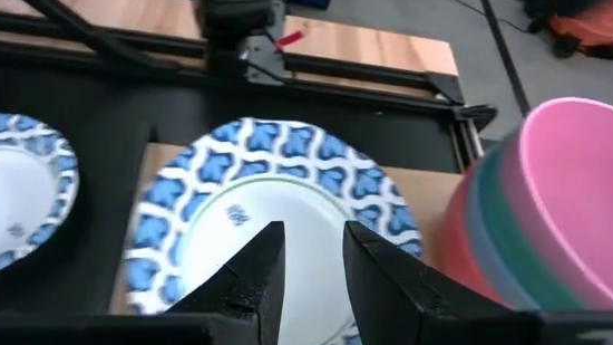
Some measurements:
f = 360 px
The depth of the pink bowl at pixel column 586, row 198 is 0.272 metres.
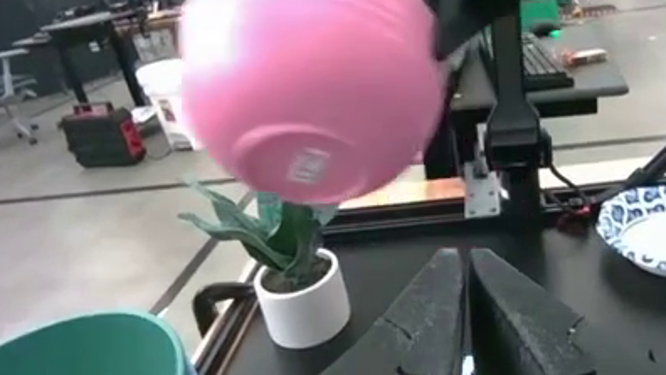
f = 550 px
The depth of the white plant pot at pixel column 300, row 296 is 0.603 metres.
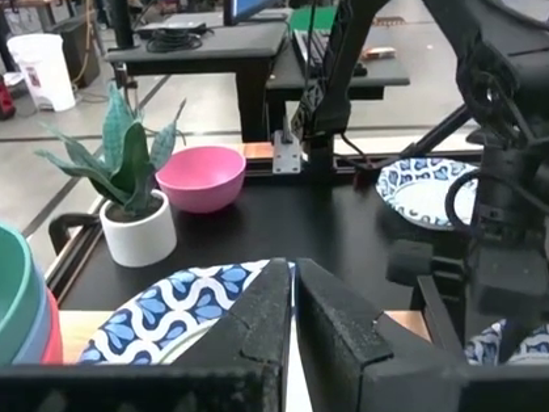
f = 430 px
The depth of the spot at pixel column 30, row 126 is 3.382 metres.
